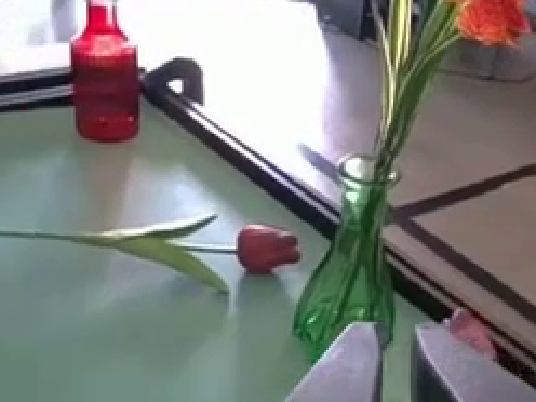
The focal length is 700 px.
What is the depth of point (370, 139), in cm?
273.6
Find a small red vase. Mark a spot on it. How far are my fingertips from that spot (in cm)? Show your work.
Where the fingertips would meet: at (409, 359), depth ≈ 10.9 cm
Small red vase: at (102, 74), depth ≈ 62.7 cm
Ahead = object depth - fingertip depth = 62.7 - 10.9 = 51.8 cm
Right of the fingertips ≈ -22.4 cm
Down from the fingertips ≈ -16.7 cm
Straight-line distance = sqrt(ahead^2 + right^2 + down^2) = sqrt(51.8^2 + (-22.4)^2 + (-16.7)^2) = 58.9 cm
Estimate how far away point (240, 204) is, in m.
0.59
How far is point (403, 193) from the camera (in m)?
2.40
